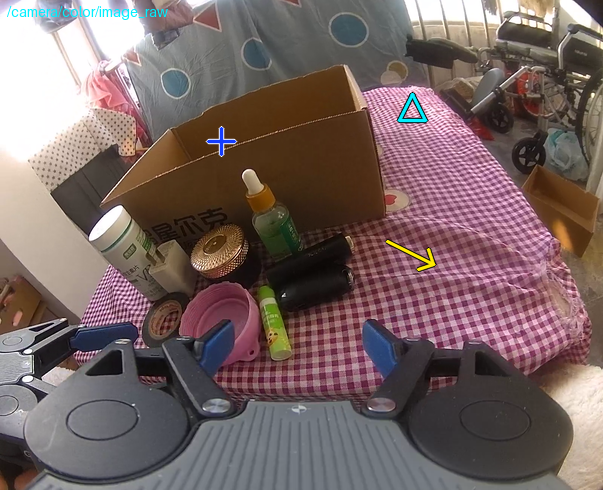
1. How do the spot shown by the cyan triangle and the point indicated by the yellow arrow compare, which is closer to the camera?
the point indicated by the yellow arrow
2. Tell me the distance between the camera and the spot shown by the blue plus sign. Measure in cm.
roughly 40.9 cm
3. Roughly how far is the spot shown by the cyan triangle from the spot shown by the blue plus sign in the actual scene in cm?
roughly 33.5 cm
